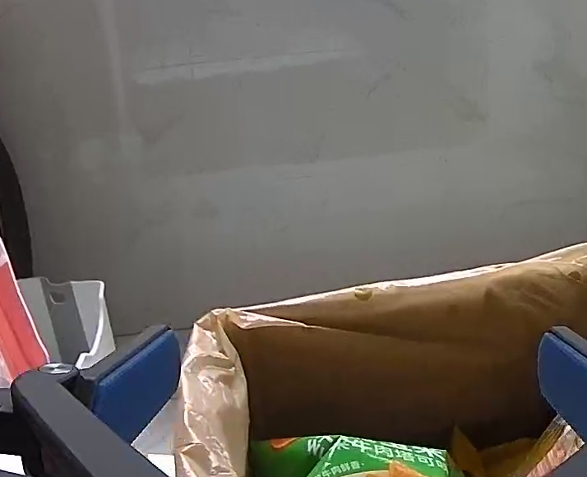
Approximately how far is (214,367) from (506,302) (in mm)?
176

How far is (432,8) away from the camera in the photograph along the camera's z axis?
133.7 centimetres

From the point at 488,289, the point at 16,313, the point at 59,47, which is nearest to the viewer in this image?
the point at 488,289

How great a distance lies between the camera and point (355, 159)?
147.8 centimetres

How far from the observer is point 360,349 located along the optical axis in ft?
1.16

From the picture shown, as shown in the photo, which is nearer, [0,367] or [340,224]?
[0,367]

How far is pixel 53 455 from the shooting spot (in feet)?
0.26

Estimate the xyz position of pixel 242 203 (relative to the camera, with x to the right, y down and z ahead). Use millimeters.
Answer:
(-125, -83, 1485)

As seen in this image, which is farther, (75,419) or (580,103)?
(580,103)

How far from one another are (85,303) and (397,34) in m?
0.90

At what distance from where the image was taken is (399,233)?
1588 millimetres

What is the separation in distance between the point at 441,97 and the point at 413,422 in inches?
47.20

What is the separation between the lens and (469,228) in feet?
5.29

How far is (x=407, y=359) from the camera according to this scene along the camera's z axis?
1.170 ft

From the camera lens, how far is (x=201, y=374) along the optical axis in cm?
29.2

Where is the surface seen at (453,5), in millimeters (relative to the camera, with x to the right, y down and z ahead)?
(370, -547, 1338)

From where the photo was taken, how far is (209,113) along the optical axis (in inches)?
54.09

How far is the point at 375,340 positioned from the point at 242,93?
109.9 cm

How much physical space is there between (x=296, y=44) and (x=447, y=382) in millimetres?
1108

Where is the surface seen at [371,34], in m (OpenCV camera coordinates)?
(0.173, -0.465, 1.347)

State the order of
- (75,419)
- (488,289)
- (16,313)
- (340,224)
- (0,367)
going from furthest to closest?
(340,224)
(16,313)
(0,367)
(488,289)
(75,419)

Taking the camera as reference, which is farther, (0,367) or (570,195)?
(570,195)

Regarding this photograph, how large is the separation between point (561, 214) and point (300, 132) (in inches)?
31.40
